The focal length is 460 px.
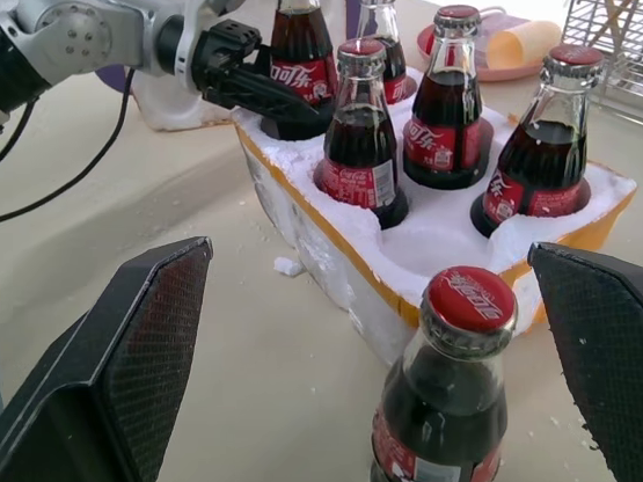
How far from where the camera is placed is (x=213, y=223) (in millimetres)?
434

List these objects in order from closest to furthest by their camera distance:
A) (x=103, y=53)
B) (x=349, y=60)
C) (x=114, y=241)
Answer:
(x=349, y=60), (x=103, y=53), (x=114, y=241)

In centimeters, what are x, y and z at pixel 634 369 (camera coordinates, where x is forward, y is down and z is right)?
(7.1, 1.9, 4.7)

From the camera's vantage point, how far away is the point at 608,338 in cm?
7.7

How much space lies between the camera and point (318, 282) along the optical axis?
0.36m

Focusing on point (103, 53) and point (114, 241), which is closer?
point (103, 53)

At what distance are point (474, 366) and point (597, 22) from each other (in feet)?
1.69

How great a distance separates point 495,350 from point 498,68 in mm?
538

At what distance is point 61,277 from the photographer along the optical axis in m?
0.40

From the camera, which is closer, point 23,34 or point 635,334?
point 635,334

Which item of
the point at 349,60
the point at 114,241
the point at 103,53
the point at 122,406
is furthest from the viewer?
the point at 114,241

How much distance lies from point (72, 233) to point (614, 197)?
45.4cm

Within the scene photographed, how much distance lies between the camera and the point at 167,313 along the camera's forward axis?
0.247ft

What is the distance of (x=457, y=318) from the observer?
0.15 meters

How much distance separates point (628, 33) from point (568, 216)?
360 millimetres

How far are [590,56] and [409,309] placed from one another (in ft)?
0.51

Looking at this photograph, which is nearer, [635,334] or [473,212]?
[635,334]

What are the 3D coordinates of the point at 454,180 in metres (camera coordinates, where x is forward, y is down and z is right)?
(0.325, -0.043, 0.094)

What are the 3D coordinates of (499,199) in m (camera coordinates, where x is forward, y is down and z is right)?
(0.280, -0.025, 0.108)

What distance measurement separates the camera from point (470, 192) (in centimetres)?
32.3

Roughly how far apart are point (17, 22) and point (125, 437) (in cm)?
35.6

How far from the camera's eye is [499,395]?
0.18 metres

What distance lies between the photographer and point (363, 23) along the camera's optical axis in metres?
0.36
